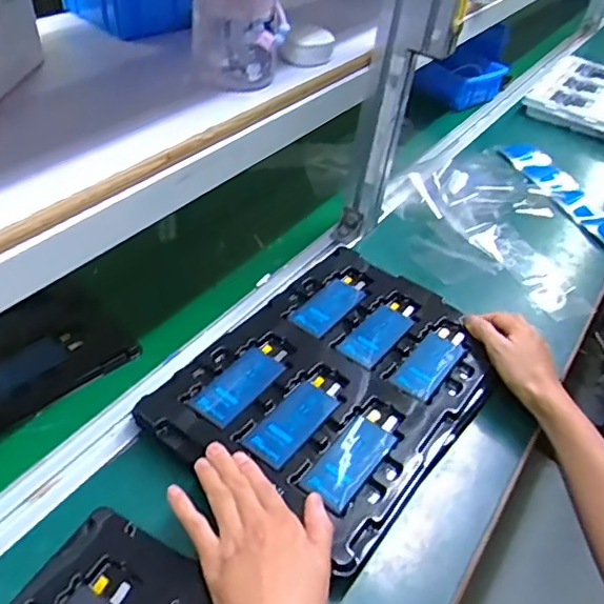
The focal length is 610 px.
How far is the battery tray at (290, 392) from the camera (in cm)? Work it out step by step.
Endpoints: (350, 249), (185, 463)
Actual size ≈ 26.3 cm
Size in pixels = √((350 - 185)² + (463 - 249)²) = 270 px
Distance from the camera = focal length · actual size / size in pixels = 610 · 26.3 / 270 = 59.4 cm
